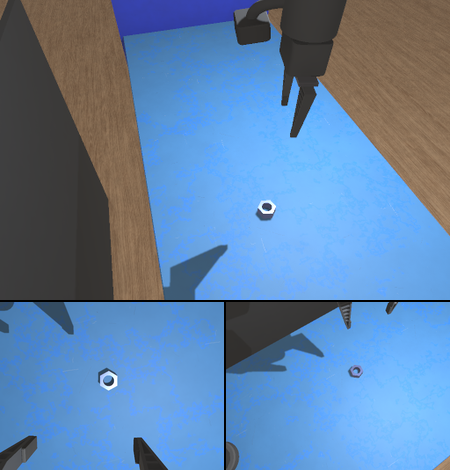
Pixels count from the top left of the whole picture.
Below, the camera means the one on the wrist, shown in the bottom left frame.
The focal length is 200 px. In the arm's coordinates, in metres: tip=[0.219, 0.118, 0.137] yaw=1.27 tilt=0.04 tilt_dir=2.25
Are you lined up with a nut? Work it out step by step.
Nut: at (107, 386)
Spot straight below the gripper: (103, 387)
Error right in the picture ≈ 0.007 m
Error up in the picture ≈ 0.002 m
Picture right, in the arm's axes = (cos(yaw), sin(yaw)) = (cos(1.27), sin(1.27)) = (0.296, 0.955)
Picture up, in the arm's axes = (-sin(yaw), cos(yaw)) = (-0.955, 0.296)
Move = error right × picture right + error up × picture up = 0.007 × (0.296, 0.955) + 0.002 × (-0.955, 0.296) = (0.000, 0.007) m
New position = tip + move = (0.219, 0.118) + (0.000, 0.007) = (0.219, 0.125) m
Length of the move = √(0.000² + 0.007²) = 0.007 m
Lined up (within 0.02 m)? 0.007 < 0.02, so yes
